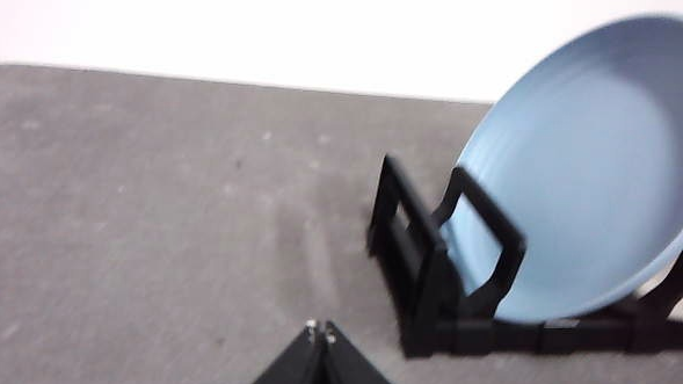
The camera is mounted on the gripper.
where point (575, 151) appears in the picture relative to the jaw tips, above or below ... above
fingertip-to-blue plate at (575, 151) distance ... 29.4 centimeters
